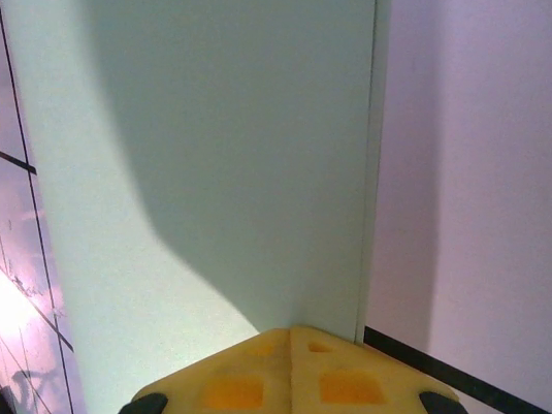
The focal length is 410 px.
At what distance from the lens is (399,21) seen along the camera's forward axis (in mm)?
61

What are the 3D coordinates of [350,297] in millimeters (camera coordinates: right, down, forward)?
(15, 18, 80)

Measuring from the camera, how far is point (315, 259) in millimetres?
84

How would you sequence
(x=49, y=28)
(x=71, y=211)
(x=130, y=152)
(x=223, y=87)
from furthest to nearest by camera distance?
(x=71, y=211), (x=49, y=28), (x=130, y=152), (x=223, y=87)

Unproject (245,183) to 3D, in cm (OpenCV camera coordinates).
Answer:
(-0.7, -0.5, 9.3)

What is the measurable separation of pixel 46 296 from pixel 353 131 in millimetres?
239

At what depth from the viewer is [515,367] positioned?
0.061m

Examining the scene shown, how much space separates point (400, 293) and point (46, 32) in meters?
0.160

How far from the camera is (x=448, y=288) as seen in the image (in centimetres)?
6.6

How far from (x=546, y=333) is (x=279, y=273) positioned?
0.051 m

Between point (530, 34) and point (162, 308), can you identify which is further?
point (162, 308)

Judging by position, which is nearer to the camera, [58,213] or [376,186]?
[376,186]

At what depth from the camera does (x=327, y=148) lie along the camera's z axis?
0.075m

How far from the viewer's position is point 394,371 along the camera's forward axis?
6.9 cm

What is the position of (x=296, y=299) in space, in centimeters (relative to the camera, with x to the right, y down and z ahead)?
(0.5, 2.0, 9.0)

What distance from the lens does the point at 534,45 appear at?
0.050m

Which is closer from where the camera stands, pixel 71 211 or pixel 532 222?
pixel 532 222

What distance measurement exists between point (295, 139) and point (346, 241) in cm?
2.2

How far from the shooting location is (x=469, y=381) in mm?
67

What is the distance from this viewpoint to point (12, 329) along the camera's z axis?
34.6 centimetres

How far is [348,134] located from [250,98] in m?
0.025

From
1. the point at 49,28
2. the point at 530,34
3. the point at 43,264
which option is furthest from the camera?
the point at 43,264

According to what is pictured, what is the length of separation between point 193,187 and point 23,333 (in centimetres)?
29.2
